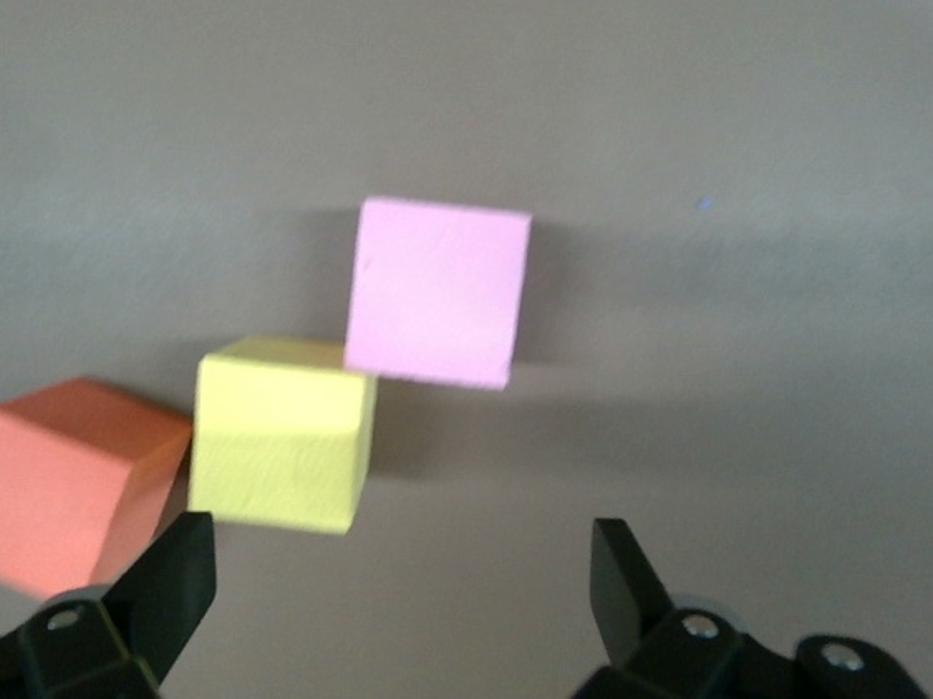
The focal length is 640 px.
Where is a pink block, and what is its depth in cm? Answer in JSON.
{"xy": [436, 267], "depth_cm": 23.1}
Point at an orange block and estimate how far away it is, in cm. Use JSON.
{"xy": [68, 467], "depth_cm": 23.7}
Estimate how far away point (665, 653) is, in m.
0.098
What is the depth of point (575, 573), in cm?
30.2
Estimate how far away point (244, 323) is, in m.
0.292
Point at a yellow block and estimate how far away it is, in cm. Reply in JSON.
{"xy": [282, 438], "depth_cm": 23.3}
